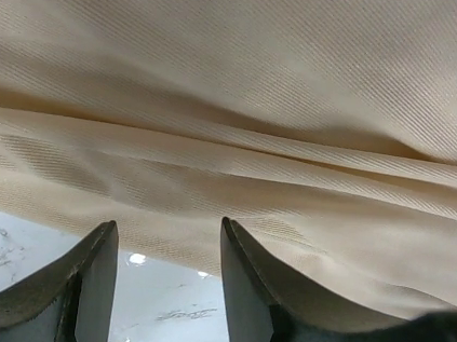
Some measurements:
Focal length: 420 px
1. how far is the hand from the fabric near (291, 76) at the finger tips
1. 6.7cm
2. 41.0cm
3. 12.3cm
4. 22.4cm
1. 6.7cm
